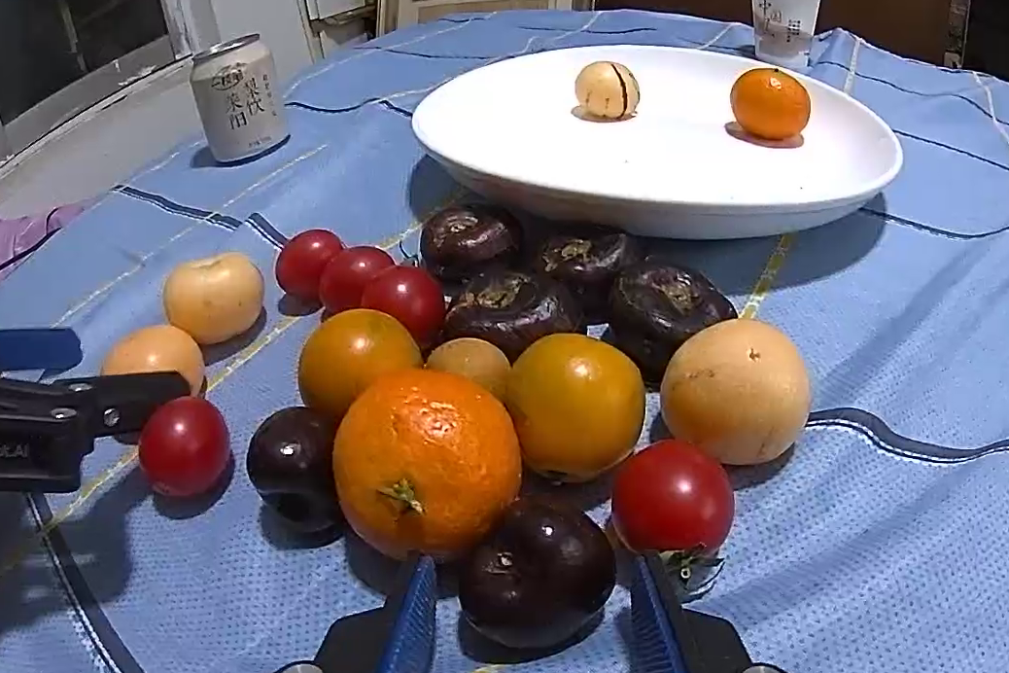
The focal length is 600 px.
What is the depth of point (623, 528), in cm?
13.3
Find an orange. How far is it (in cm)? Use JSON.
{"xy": [426, 457], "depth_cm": 12.5}
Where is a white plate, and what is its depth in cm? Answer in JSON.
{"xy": [664, 172], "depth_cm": 27.7}
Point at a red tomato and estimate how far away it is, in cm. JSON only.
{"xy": [183, 443], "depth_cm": 15.0}
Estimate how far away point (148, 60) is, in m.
1.021
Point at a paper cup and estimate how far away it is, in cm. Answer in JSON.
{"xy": [782, 5], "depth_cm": 41.7}
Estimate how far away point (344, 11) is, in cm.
135.3
